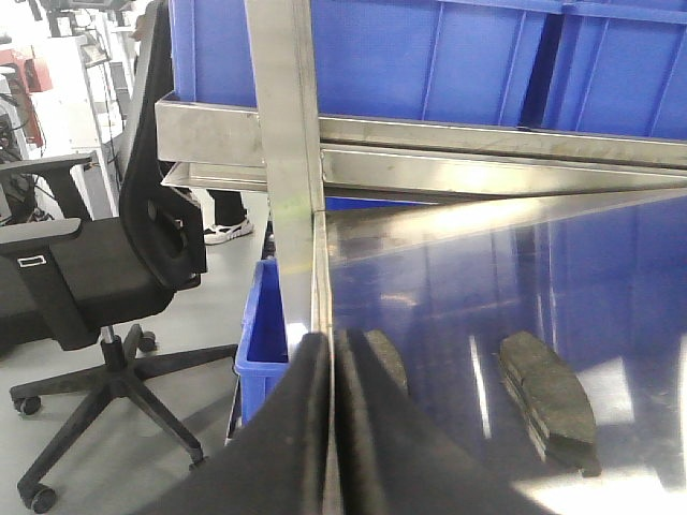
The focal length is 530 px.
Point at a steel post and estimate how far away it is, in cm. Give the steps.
Pixel: (284, 106)
Opposite edges: (267, 176), (321, 171)
Span in pixels = sqrt((321 - 267)^2 + (176 - 171)^2) = 54 px
Real span ≈ 6.1 cm
Depth = focal length * real span / span in pixels = 530 * 6.1 / 54 = 59.9 cm
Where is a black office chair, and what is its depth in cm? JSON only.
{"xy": [97, 258], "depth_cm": 118.0}
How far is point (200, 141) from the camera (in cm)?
62.3
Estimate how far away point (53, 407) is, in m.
1.45
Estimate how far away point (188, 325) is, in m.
1.85
